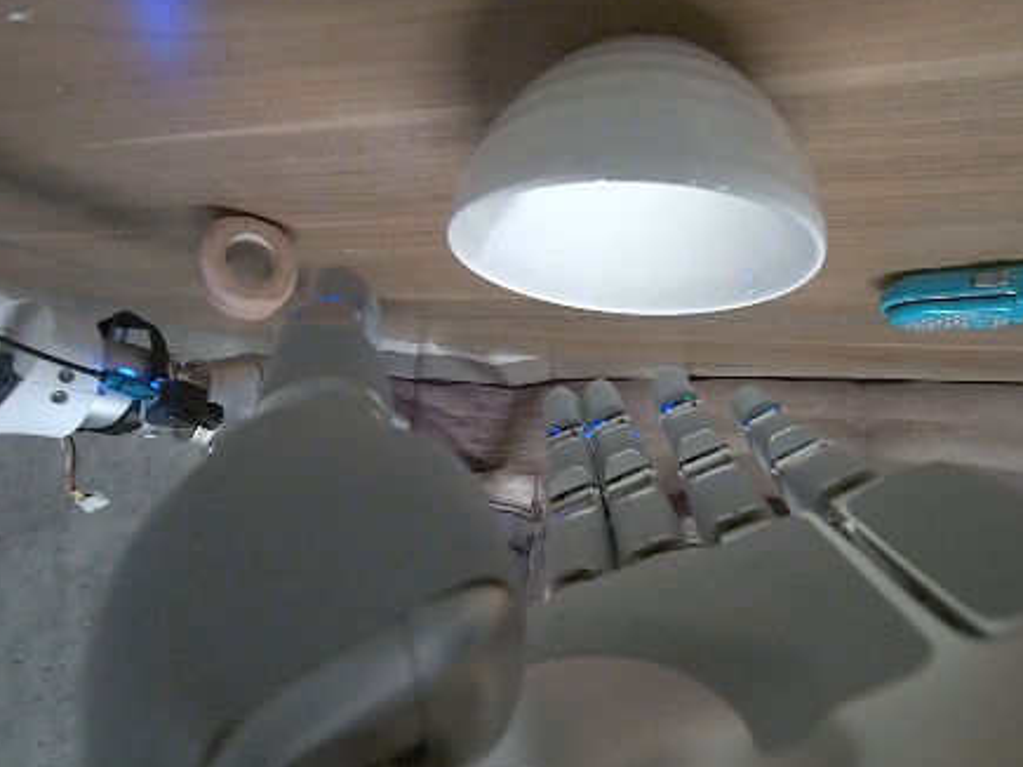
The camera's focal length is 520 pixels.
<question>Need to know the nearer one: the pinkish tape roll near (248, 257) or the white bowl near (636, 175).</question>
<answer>the white bowl</answer>
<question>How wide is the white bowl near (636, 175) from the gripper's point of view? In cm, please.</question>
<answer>10.5 cm</answer>
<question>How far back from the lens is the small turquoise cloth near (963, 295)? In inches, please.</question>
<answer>13.4 in</answer>
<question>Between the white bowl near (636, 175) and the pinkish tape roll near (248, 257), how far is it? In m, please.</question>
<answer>0.358 m</answer>
